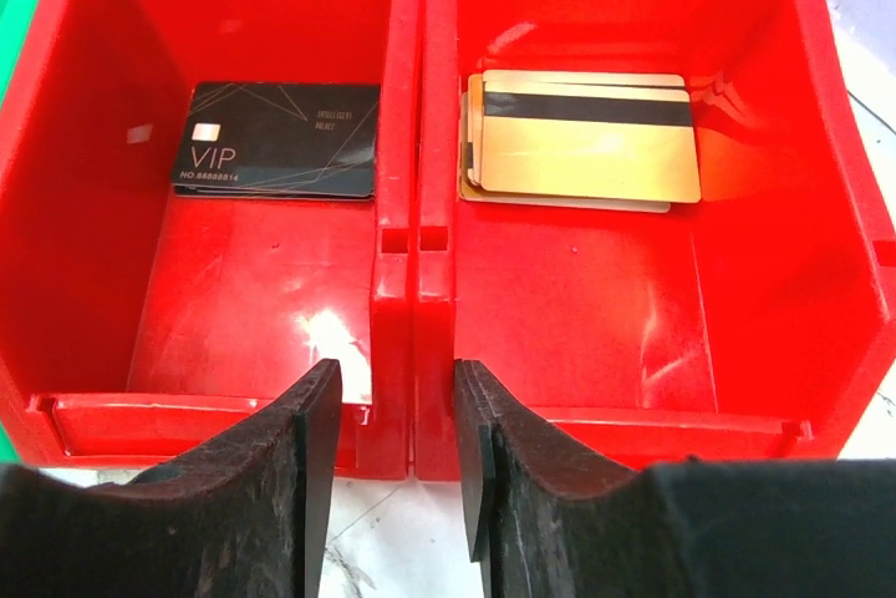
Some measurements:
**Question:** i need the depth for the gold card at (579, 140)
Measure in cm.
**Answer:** 21.9 cm

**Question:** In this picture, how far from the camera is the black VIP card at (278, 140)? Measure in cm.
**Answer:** 22.9 cm

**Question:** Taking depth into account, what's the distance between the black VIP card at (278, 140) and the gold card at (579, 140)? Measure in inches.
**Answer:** 4.9 in

